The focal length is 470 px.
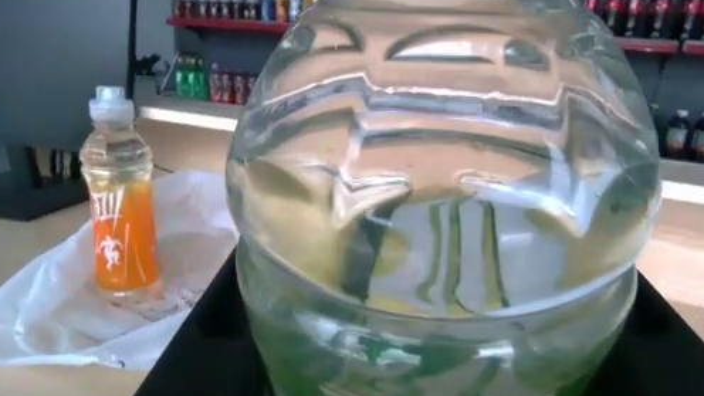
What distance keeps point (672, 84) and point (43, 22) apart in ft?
6.651

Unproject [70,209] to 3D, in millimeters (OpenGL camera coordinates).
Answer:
(-480, -20, -826)

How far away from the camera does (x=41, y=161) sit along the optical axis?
3.285 feet

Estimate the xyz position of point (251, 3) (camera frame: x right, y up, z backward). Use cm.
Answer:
(-45.0, 88.5, -217.6)

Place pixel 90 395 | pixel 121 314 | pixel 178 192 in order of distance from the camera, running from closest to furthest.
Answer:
1. pixel 90 395
2. pixel 121 314
3. pixel 178 192

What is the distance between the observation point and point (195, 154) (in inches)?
36.01

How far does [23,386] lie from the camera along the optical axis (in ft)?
1.263

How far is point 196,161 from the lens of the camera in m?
0.906

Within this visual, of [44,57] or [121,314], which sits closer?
[121,314]

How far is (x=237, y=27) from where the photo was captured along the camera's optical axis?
2.197 meters

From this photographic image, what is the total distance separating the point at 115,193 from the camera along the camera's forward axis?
0.496 meters

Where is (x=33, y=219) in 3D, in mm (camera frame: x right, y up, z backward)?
(-509, -35, -776)

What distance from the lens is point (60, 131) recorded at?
80.6cm

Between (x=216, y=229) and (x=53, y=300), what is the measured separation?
19.8cm

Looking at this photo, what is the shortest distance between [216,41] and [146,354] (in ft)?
7.437

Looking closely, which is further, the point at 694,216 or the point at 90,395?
the point at 694,216

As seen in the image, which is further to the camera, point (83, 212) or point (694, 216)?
point (83, 212)

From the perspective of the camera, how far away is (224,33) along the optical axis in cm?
236.2

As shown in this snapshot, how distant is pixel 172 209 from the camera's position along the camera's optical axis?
668mm

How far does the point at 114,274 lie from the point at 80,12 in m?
0.489

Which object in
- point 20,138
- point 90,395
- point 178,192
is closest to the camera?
point 90,395

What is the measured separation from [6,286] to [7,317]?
0.108ft

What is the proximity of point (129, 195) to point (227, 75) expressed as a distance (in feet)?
6.275
